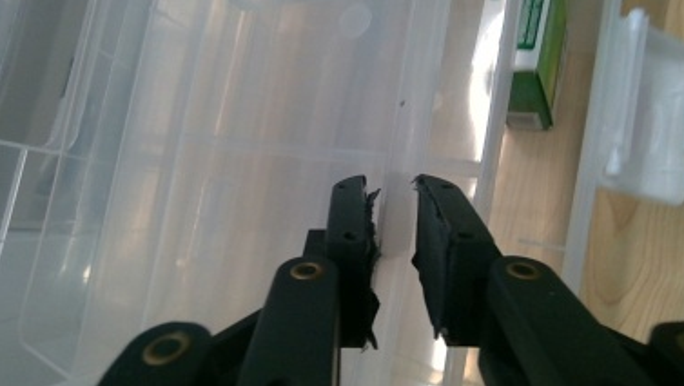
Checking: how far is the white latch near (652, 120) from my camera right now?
16.1cm

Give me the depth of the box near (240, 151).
21.8cm

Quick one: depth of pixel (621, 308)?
20.8cm

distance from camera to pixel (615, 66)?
13.9cm

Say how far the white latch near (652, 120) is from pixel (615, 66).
4.1cm

